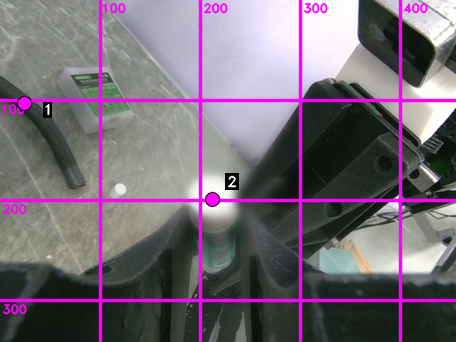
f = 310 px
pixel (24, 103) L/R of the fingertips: Left.
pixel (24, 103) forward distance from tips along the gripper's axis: 28 cm.
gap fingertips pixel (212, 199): 3 cm.
